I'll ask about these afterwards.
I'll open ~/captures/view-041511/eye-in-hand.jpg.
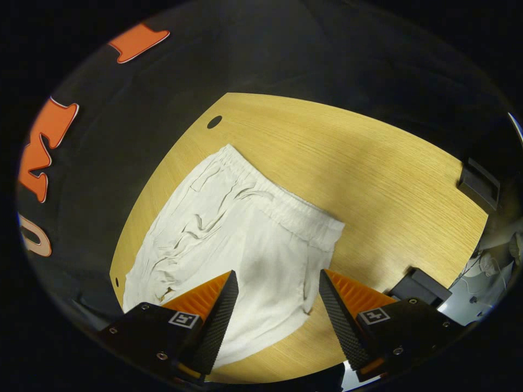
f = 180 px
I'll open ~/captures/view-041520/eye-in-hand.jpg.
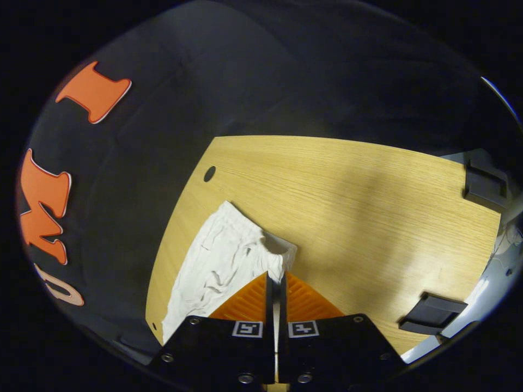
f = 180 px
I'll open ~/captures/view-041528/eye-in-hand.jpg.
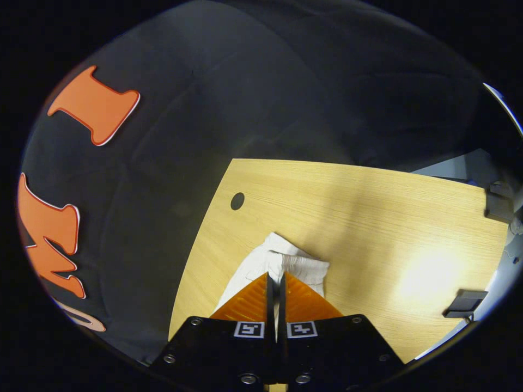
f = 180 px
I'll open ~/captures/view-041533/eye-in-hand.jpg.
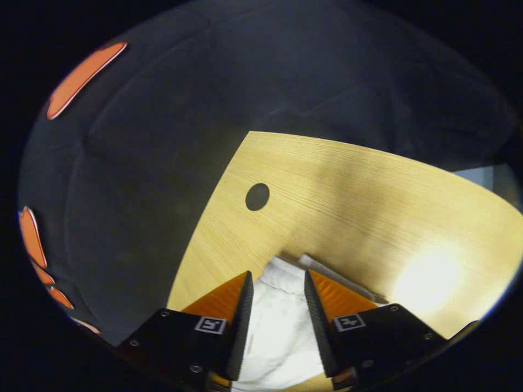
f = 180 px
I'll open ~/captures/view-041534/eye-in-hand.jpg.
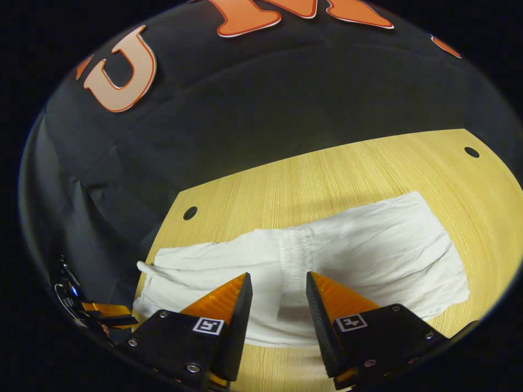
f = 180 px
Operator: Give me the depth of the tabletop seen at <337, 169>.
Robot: 15.9 inches
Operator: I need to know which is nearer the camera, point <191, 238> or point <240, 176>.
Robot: point <191, 238>
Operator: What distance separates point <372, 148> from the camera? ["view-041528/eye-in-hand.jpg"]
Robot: 27.3 inches
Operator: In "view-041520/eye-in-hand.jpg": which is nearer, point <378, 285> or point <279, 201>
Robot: point <378, 285>
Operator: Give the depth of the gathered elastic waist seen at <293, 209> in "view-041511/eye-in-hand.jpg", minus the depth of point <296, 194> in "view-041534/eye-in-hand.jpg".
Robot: -7.3 inches
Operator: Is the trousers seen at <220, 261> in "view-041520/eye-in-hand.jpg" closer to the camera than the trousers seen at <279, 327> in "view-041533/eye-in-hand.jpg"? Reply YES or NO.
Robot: NO
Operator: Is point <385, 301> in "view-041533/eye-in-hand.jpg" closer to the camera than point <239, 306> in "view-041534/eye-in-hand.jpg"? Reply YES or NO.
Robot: NO
